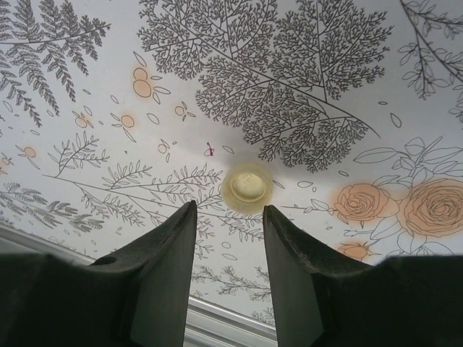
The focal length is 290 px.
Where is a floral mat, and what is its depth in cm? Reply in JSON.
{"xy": [289, 87], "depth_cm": 14.3}
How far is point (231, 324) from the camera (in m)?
0.249
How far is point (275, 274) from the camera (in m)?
0.101
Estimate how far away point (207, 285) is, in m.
0.231
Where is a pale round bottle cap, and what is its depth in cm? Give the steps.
Pixel: (247, 187)
Endpoints: (233, 179), (264, 195)
Apparent size = √((264 − 233)² + (195 − 179)²) = 35 px
True size ≈ 2.0 cm
Distance from the camera = focal length × true size ÷ apparent size = 290 × 2.0 ÷ 35 = 16.6 cm
